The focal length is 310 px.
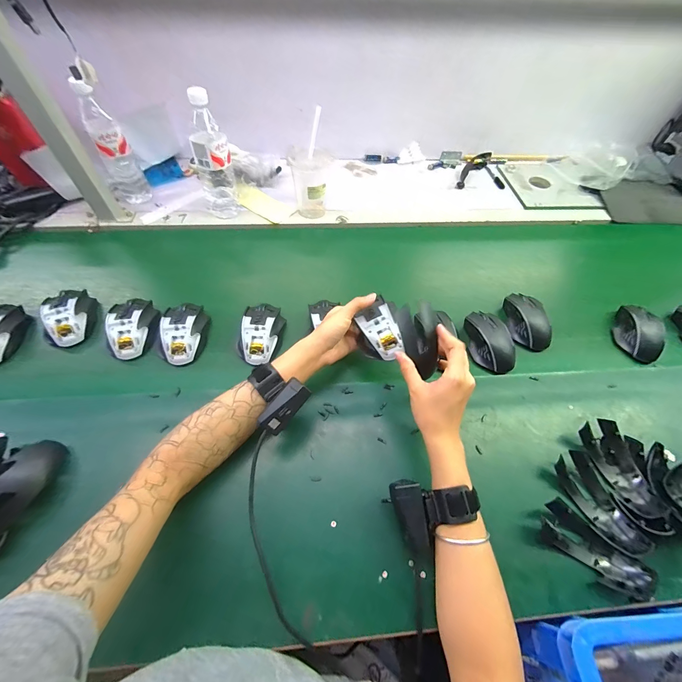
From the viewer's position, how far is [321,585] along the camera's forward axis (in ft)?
1.16

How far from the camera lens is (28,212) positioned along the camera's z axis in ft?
2.17

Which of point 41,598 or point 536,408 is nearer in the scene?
point 41,598

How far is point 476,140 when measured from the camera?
87.1cm

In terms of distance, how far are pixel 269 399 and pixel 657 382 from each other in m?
0.62

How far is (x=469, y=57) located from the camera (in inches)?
29.11

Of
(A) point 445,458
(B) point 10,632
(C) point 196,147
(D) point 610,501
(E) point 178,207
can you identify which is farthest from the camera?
(E) point 178,207

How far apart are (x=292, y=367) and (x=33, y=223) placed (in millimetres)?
696

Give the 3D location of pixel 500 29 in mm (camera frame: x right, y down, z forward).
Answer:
(357, -699, 705)

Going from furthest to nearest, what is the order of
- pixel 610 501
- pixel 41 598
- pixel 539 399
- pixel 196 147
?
pixel 196 147 → pixel 539 399 → pixel 610 501 → pixel 41 598

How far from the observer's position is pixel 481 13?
0.68 m

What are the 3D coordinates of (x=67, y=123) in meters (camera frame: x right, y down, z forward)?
(-0.492, -0.392, 0.565)

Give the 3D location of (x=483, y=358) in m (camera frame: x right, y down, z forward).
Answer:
(0.238, 0.030, 0.525)

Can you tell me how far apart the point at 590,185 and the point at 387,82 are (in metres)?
0.58

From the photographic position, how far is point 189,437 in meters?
0.37

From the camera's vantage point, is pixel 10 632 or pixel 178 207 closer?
pixel 10 632

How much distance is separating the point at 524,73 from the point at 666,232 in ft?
1.70

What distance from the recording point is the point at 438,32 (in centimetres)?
69.9

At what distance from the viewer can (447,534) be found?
1.129ft

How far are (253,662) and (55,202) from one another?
89.9 cm

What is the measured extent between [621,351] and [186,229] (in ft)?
2.89

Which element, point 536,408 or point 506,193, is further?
point 506,193

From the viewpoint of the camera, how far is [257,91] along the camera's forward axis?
0.80 m
